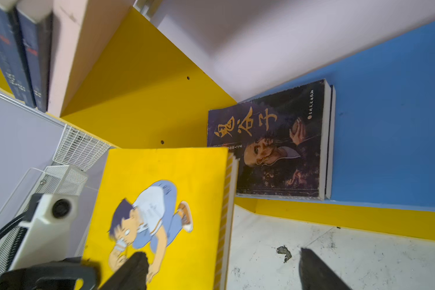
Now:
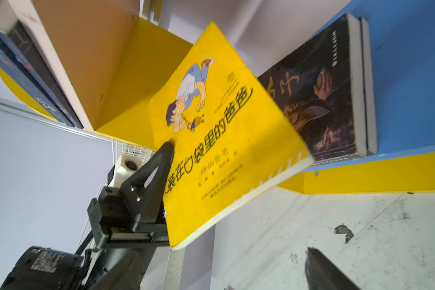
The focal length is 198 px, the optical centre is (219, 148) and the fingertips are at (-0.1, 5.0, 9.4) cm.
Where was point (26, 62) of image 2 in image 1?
[34, 49]
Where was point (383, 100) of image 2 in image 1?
[340, 157]
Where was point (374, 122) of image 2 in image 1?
[331, 172]
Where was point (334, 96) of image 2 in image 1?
[306, 145]
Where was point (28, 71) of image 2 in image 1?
[25, 54]
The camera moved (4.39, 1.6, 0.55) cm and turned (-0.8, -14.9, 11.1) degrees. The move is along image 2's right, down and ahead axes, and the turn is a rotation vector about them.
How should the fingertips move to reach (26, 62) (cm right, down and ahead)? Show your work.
In image 1: (34, 49)
Lens distortion: small
Corrected for the turn = (34, 49) rotated by (0.8, 14.9, -11.1) degrees = (100, 90)
Shift in x = 100 - 26 = 74 px
Pixels from centre = 100 - 219 = -119 px
Depth = (focal length * move right - pixels from centre * move ahead) / shift = (198 * 4.39 - (-119) * 0.55) / 74 = (869.22 - (-65.45)) / 74 = 934.67 / 74 = 12.6 cm
Right of the camera ~ -12.3 cm
Down from the camera ~ -5.1 cm
Offset = (right, down, depth) - fingertips = (-12.3, -5.1, 12.6) - (-0.1, 5.0, 9.4) = (-12.2, -10.1, 3.2) cm
Is that point where the fingertips would close? no
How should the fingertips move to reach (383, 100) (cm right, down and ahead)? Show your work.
In image 1: (340, 157)
Lens distortion: small
Corrected for the turn = (340, 157) rotated by (0.8, 14.9, -11.1) degrees = (425, 121)
Shift in x = 425 - 383 = 42 px
Pixels from centre = 425 - 219 = 206 px
Depth = (focal length * move right - pixels from centre * move ahead) / shift = (198 * 4.39 - 206 * 0.55) / 42 = (869.22 - 113.3) / 42 = 755.92 / 42 = 18.0 cm
Right of the camera ~ 15.0 cm
Down from the camera ~ -4.1 cm
Offset = (right, down, depth) - fingertips = (15.0, -4.1, 18.0) - (-0.1, 5.0, 9.4) = (15.1, -9.1, 8.6) cm
Is that point where the fingertips would close? no
